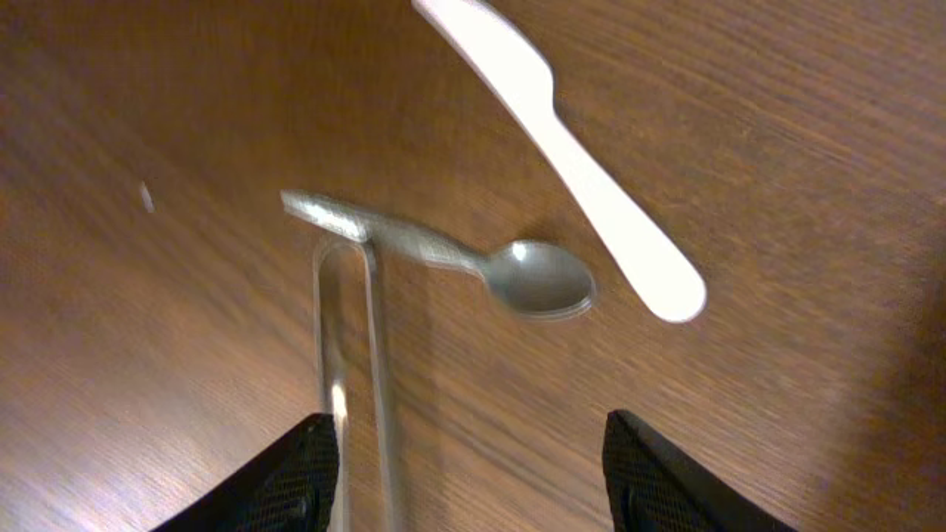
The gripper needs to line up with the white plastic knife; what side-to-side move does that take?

Approximately 1.6cm right.

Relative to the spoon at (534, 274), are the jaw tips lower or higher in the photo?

In the photo, the jaw tips appear lower than the spoon at (534, 274).

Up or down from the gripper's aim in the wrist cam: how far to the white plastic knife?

Should be 6.0cm up.

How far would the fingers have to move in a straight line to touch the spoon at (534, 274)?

Looks like 10.2cm.

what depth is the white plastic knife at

Depth: 20.1cm.

